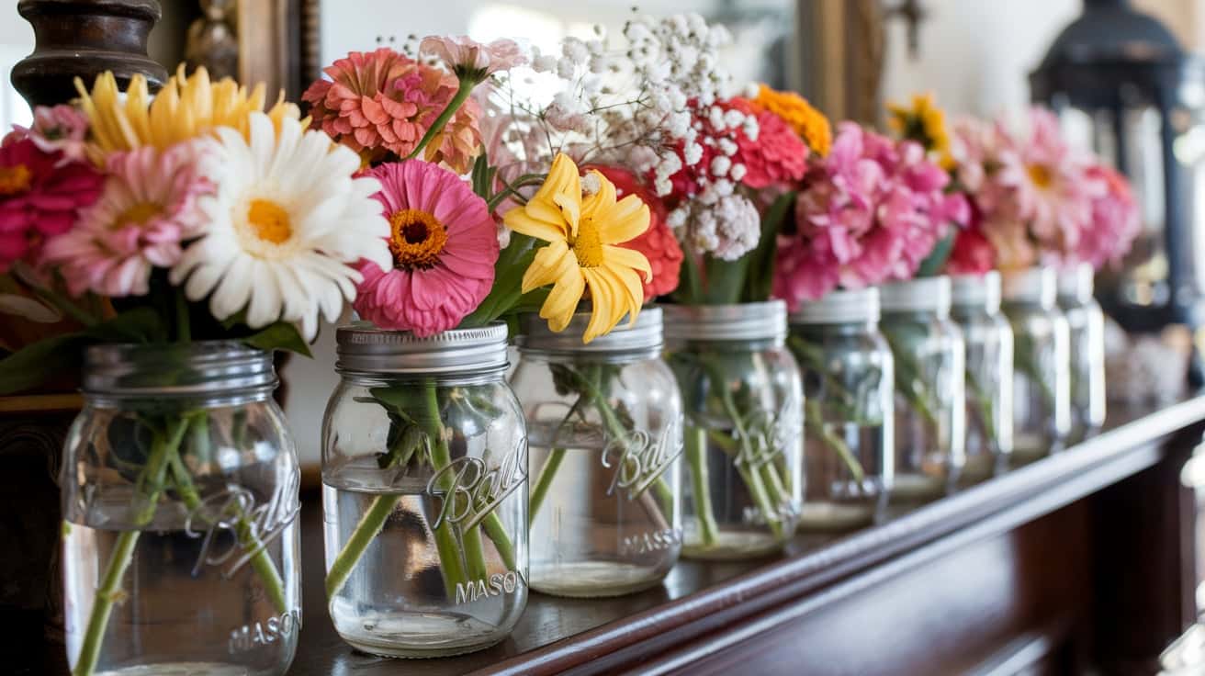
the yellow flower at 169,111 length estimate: 3 inches
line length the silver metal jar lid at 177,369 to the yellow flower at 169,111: 4 inches
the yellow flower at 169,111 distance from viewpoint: 25 inches
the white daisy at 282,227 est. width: 3 inches
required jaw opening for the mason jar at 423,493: 3 inches
